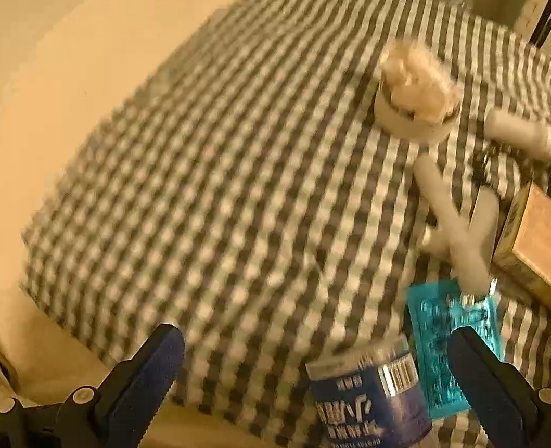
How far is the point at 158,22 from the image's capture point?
38.6cm

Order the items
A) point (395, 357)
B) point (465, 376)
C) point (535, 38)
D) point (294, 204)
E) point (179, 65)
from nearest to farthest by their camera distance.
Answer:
1. point (465, 376)
2. point (395, 357)
3. point (294, 204)
4. point (179, 65)
5. point (535, 38)

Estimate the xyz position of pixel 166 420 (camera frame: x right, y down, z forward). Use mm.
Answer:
(-78, 130, 179)

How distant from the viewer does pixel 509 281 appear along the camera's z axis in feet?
0.647

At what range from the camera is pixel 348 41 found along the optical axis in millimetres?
325

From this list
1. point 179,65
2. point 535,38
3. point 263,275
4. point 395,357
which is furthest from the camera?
point 535,38

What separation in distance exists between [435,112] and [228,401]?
0.905 ft

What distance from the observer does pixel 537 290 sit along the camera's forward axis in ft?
0.593

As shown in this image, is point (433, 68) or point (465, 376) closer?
point (465, 376)

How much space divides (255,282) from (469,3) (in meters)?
1.587

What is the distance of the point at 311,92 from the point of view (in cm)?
29.7

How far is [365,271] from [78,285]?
228 mm

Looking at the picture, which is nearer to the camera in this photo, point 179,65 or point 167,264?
point 167,264

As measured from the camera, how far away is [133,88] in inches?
12.64

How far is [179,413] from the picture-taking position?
181mm

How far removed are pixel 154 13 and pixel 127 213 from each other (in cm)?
36.2

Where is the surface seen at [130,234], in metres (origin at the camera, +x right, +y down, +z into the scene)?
(-0.119, 0.008, 0.244)

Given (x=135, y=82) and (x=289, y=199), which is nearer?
(x=289, y=199)

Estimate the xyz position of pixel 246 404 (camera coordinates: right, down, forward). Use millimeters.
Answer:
(-21, 114, 181)

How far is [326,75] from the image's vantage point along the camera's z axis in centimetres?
30.6

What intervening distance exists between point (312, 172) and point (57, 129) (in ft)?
1.017

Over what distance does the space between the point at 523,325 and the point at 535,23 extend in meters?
1.644

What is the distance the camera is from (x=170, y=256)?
0.234 m
